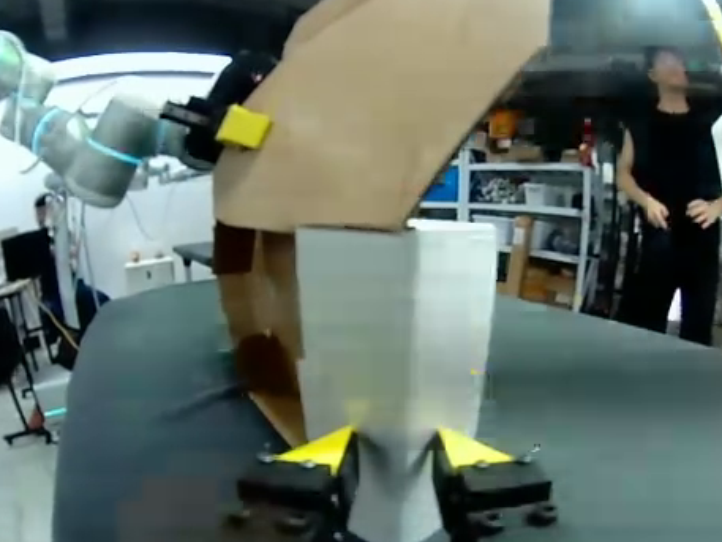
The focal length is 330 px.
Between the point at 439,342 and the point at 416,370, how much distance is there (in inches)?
0.50

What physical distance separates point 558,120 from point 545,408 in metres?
2.723

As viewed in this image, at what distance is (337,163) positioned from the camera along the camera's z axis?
0.421 ft

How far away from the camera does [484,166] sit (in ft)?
8.778

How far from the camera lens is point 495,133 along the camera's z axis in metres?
2.591

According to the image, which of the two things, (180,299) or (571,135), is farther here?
(571,135)

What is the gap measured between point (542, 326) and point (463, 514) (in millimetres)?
434

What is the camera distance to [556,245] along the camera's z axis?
2.334 metres

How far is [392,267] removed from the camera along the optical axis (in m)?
0.097

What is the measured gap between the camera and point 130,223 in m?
2.376

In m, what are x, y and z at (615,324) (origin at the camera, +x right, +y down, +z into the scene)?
(0.411, 0.079, 0.416)

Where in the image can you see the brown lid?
(386, 84)

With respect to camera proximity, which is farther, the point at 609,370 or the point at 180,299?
the point at 180,299

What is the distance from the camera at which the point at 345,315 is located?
4.47 inches

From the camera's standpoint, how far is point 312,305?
0.126 meters

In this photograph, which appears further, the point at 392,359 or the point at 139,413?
the point at 139,413

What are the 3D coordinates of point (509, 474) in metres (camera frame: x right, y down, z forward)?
(0.036, 0.051, 0.065)

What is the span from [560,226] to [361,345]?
9.160 ft
